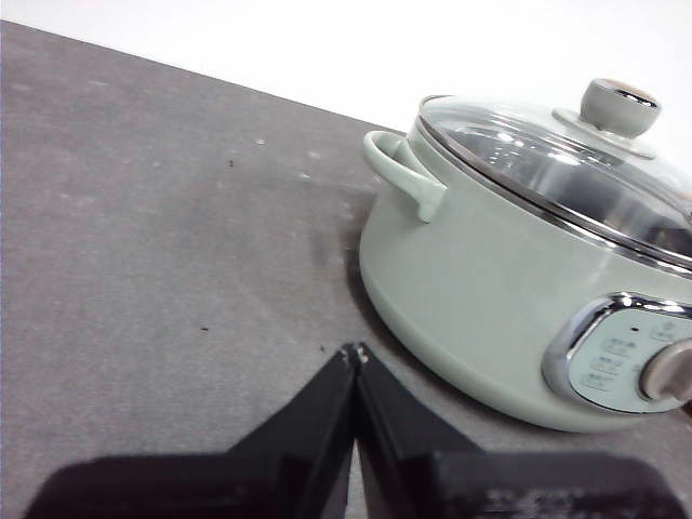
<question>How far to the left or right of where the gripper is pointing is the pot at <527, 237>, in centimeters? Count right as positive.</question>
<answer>+8.9</answer>
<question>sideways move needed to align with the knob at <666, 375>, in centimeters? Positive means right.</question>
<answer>+16.8</answer>
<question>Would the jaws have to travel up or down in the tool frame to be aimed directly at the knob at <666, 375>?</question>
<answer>down</answer>
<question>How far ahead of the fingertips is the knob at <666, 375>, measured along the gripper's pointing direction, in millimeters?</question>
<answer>111</answer>
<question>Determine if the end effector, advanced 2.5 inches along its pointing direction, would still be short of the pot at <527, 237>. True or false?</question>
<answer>True.</answer>
